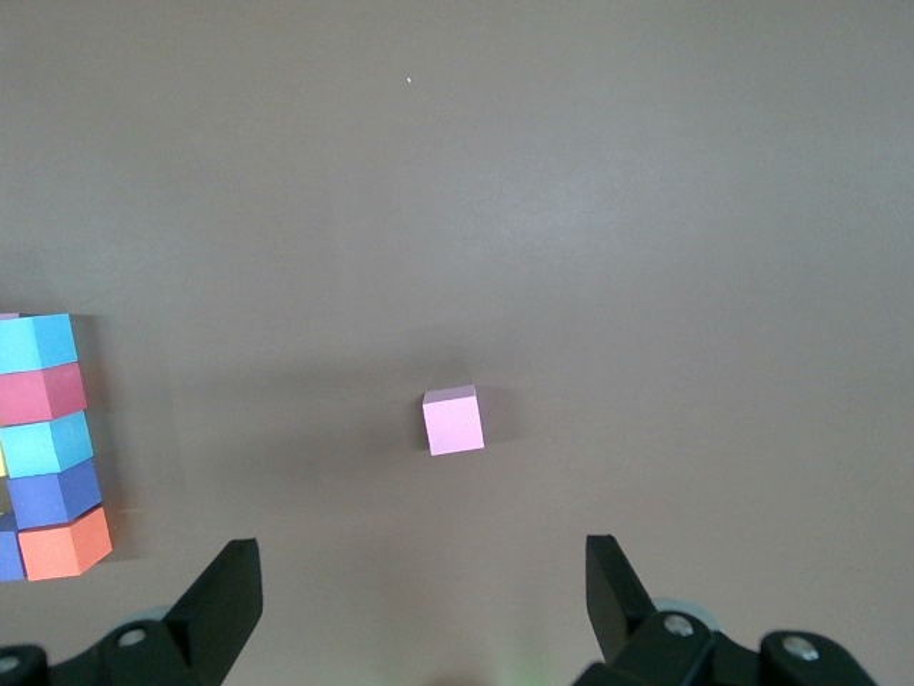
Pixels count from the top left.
(1) how far do I still have to push forward to be even with the pink block at <452, 408>
Solution: 441 mm
